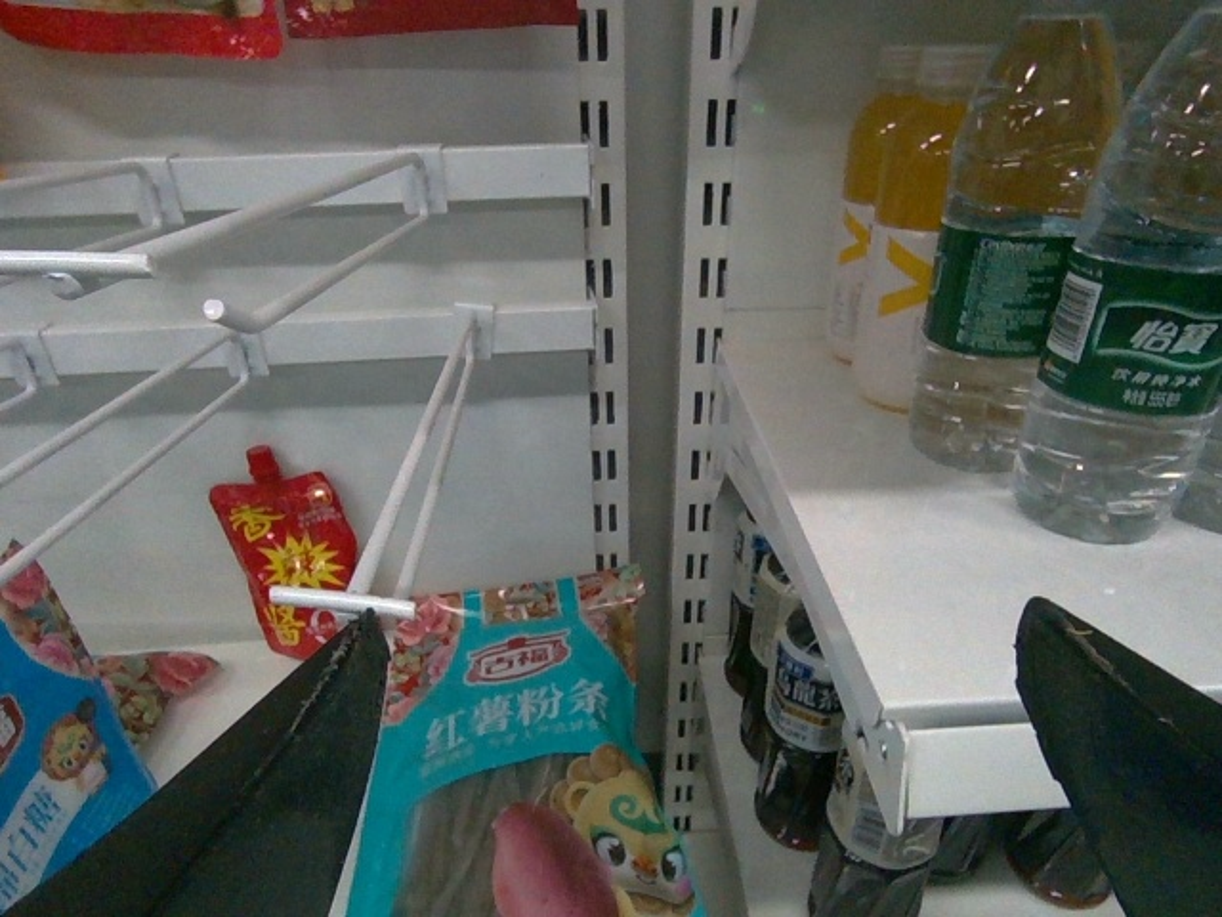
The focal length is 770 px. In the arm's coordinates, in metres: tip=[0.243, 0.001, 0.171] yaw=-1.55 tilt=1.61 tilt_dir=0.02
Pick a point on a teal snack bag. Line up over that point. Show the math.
Teal snack bag: at (545, 767)
Where the gripper would land: below the picture
Gap right in the picture ≈ -0.066 m
Gap up in the picture ≈ 0.243 m
Picture right, in the arm's axes = (cos(yaw), sin(yaw)) = (cos(-1.55), sin(-1.55)) = (0.021, -1.000)
Picture up, in the arm's axes = (-sin(yaw), cos(yaw)) = (1.000, 0.021)
Move = gap right × picture right + gap up × picture up = -0.066 × (0.021, -1.000) + 0.243 × (1.000, 0.021) = (0.242, 0.071) m
Target = tip + move = (0.243, 0.001) + (0.242, 0.071) = (0.485, 0.072) m
Distance to move = √(0.242² + 0.071²) = 0.252 m
Lined up to begin with (within 0.02 m)? 0.252 ≥ 0.02, so no
